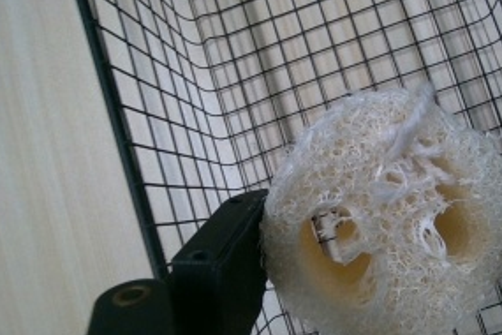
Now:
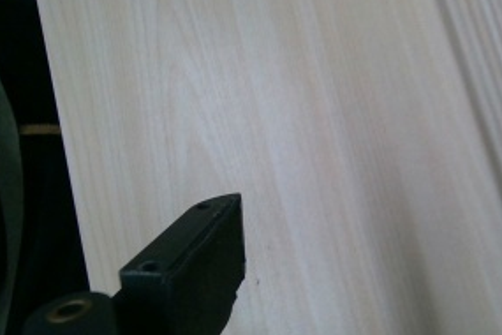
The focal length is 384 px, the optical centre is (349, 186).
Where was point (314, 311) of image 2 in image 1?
out of view
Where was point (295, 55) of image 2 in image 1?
[53, 265]
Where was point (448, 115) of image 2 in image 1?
hidden
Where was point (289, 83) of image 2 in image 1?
[49, 292]
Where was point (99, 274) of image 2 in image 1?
out of view
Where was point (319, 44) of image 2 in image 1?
[75, 254]
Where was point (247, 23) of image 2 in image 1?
[8, 232]
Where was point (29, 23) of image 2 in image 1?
out of view
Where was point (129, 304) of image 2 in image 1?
on the gripper
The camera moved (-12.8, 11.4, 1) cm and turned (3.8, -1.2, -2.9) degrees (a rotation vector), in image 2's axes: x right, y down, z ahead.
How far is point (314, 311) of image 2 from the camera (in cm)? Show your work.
In image 1: out of view, so can't triangulate
Estimated depth ≈ 17.9 cm
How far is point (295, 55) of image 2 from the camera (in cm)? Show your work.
In image 1: (53, 265)
Lens distortion: small
Without the rotation = (53, 265) rotated by (-3.8, 1.2, 2.9) degrees = (57, 275)
Disparity in x = 57 − 295 = -238 px
Pixels from centre = 57 − 349 = -292 px
Depth = (focal length × move right − pixels from centre × move ahead) / disparity = (384 × (-12.8) − (-292) × 1) / (-238) = (-4915.2 − (-292)) / (-238) = -4623.2 / (-238) = 19.4 cm
